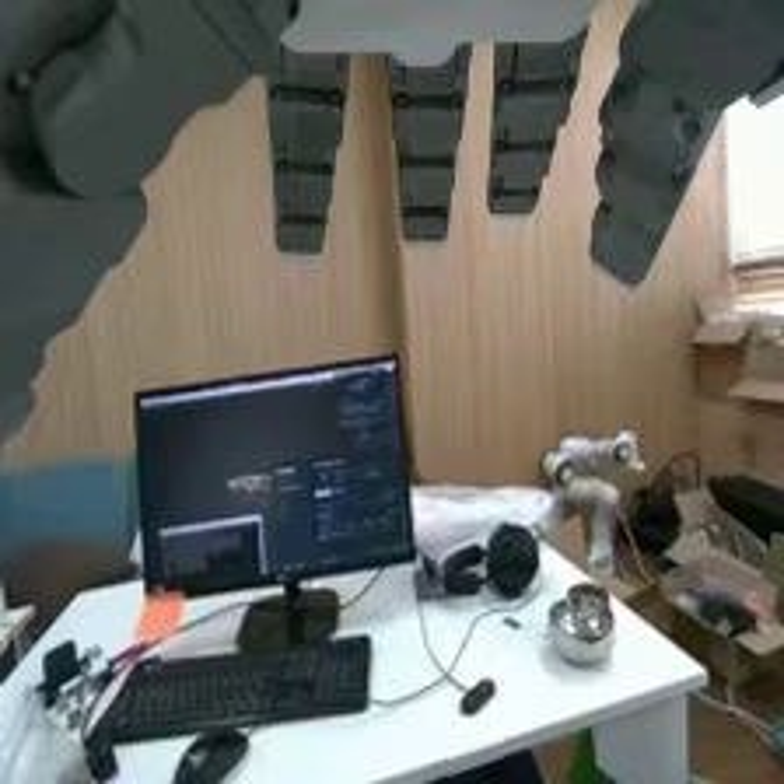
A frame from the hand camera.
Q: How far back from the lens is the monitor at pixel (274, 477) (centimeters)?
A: 97.5 cm
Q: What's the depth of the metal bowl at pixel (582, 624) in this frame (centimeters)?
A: 81.3 cm
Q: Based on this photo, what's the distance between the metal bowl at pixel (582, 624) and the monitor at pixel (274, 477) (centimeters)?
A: 61.1 cm
